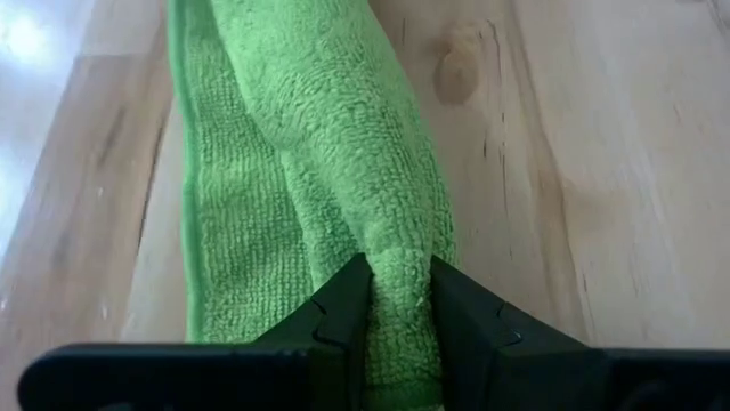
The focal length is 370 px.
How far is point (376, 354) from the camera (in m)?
0.09
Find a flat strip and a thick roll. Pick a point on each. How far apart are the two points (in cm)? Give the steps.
Flat strip: at (228, 228), depth ≈ 11.8 cm
Thick roll: at (331, 114), depth ≈ 11.3 cm
Gap across the image ≈ 4.9 cm
Depth gap = 11.8 - 11.3 = 0.5 cm
Total distance = sqrt(gap across the image^2 + depth gap^2) = sqrt(4.9^2 + 0.5^2) = 4.9 cm
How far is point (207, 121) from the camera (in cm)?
13.1
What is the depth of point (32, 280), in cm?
10.9
